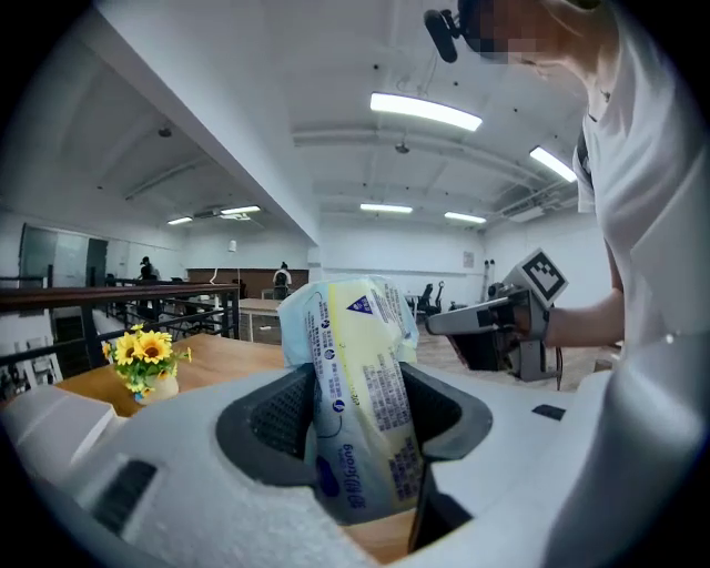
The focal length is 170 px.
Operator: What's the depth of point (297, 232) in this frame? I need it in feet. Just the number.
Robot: 11.7
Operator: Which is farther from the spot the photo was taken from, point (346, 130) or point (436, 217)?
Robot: point (436, 217)
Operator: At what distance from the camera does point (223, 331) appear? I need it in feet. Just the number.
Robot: 4.6
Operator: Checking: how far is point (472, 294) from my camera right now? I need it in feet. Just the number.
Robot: 17.1
